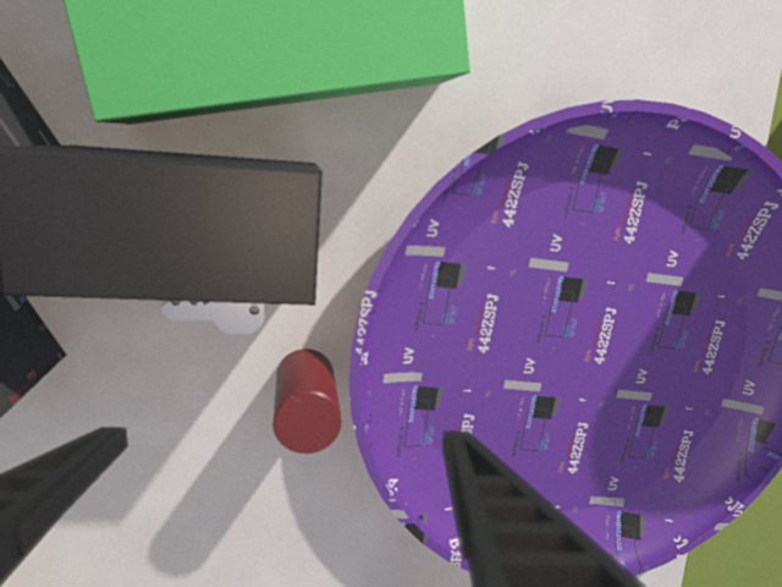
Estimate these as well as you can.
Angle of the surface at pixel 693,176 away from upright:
67°
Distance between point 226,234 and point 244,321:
7.2 centimetres
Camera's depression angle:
73°
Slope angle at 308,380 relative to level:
90°
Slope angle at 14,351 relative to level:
90°
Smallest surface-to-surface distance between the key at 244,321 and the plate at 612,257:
3.7 centimetres
